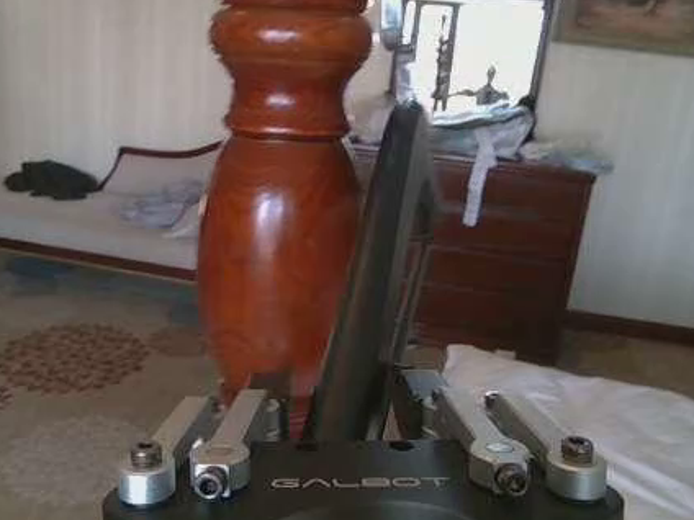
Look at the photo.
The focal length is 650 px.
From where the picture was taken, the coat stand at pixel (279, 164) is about 0.28 meters away.
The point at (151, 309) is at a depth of 2.99 meters.
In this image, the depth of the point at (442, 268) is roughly 2.95 meters.
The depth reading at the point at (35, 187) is 3.30 meters.
